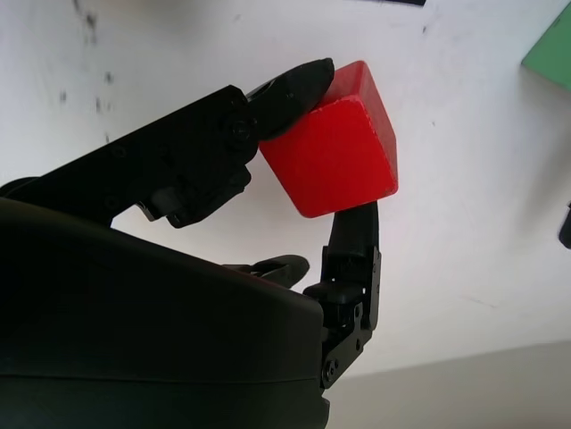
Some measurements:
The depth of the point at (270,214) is 31 centimetres.
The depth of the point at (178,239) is 31 centimetres.
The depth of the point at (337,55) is 22 centimetres.
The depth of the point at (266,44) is 21 centimetres.
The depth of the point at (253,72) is 22 centimetres.
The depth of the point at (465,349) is 67 centimetres.
